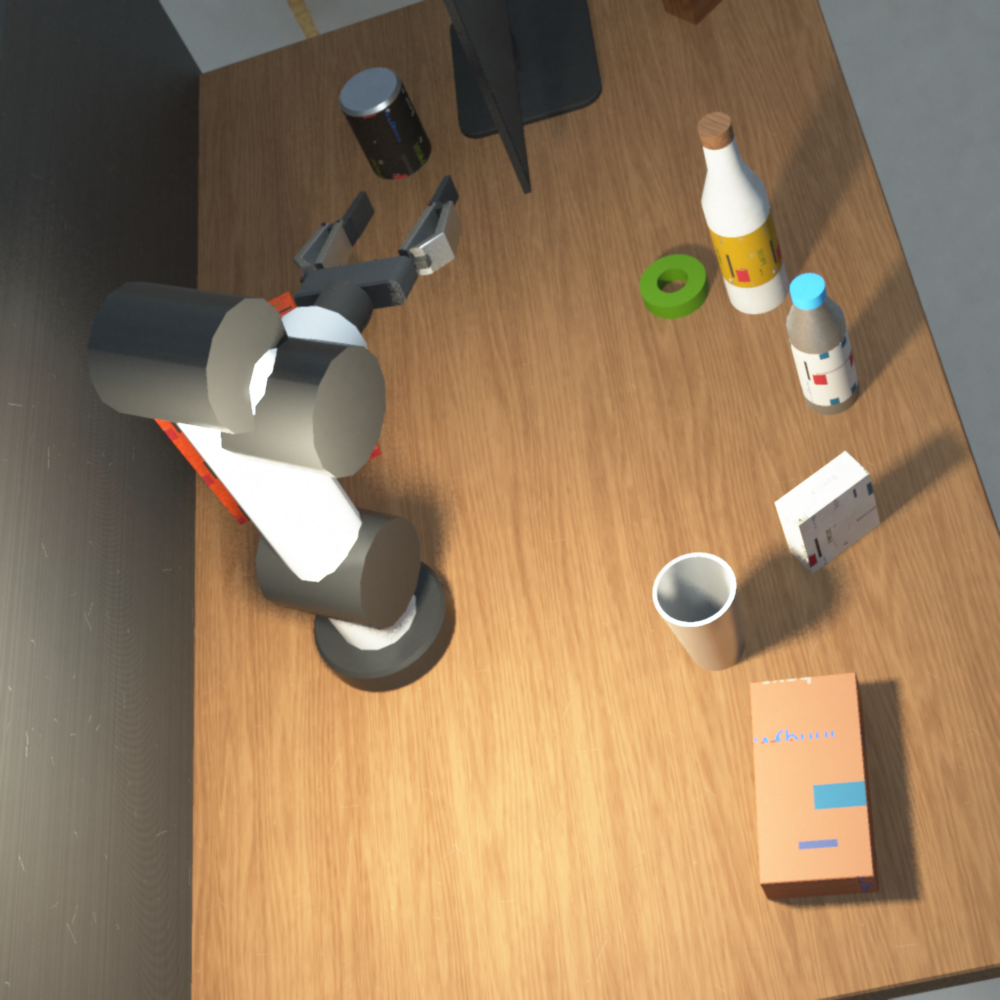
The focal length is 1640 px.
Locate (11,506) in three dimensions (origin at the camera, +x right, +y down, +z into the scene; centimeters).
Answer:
(-39.2, 0.5, 131.4)

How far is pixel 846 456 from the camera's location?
1396 mm

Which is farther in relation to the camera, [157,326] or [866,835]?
[866,835]

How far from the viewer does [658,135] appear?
5.875 ft

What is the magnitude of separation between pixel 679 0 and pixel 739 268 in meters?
0.45

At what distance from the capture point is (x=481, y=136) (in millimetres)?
1869

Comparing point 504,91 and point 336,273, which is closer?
point 336,273

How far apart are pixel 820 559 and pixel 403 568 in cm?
36.5

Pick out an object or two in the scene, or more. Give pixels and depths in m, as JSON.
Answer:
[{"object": "box", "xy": [812, 788], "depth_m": 1.294}, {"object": "can", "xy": [385, 123], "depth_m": 1.804}]

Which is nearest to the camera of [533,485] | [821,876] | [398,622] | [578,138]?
[821,876]

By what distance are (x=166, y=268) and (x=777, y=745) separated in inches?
34.81

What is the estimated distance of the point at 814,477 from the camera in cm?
139.4

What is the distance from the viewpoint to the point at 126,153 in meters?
1.77

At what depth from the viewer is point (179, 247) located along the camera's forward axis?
1.86m

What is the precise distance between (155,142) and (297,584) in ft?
2.31

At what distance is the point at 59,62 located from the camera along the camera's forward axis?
65.12 inches

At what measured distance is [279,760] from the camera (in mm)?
1502

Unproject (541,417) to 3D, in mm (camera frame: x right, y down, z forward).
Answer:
(41, -82, 1627)
